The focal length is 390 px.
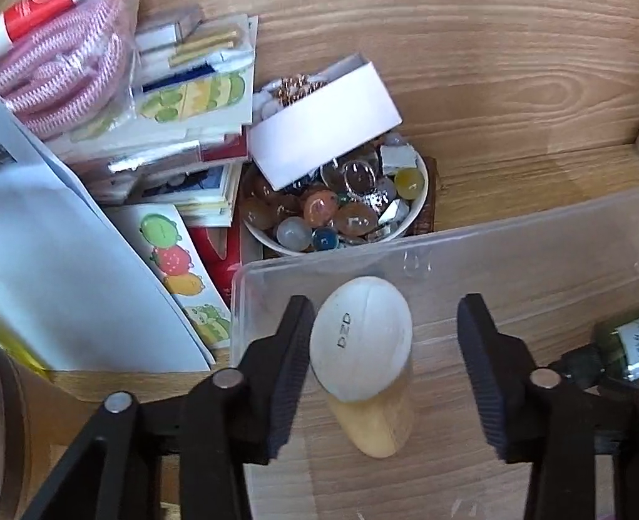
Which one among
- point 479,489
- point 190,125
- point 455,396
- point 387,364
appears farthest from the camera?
point 455,396

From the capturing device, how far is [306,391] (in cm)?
20.1

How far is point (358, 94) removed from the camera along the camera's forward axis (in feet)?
0.523

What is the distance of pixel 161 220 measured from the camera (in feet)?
0.481

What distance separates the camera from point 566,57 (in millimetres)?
210

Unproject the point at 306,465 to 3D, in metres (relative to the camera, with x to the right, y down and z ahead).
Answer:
(-0.011, 0.104, 0.176)

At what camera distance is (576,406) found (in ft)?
0.204

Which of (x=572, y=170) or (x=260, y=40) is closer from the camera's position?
(x=260, y=40)

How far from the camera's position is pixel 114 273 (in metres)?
0.150

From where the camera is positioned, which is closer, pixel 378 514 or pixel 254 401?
pixel 254 401

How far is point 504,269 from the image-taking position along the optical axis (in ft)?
0.595

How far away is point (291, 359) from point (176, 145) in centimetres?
8.2

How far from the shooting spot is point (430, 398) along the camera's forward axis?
0.606 feet

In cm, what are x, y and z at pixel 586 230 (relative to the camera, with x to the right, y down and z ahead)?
(13.7, -1.2, 16.5)

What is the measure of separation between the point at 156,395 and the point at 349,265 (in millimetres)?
148

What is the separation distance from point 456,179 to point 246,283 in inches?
7.61

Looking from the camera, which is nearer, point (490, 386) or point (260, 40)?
point (490, 386)

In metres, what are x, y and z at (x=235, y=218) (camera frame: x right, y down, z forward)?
(-0.044, -0.021, 0.199)

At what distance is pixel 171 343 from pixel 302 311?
11.6 centimetres

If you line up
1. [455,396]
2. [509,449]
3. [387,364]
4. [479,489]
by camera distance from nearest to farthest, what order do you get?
[509,449]
[387,364]
[479,489]
[455,396]

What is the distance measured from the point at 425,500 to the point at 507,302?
121 mm

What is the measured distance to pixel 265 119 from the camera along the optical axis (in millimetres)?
168

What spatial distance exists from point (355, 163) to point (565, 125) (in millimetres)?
203
